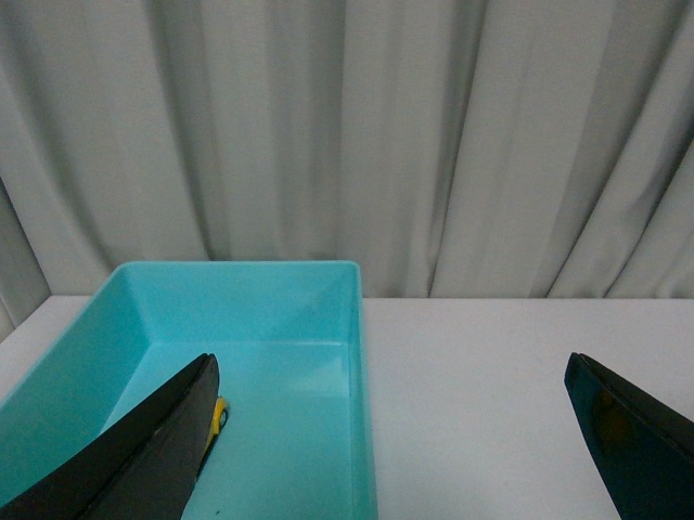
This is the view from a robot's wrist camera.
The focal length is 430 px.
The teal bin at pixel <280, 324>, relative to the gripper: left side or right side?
Left.
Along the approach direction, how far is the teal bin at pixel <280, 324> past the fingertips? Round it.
29 cm.
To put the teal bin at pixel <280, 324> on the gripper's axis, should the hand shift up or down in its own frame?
Down.
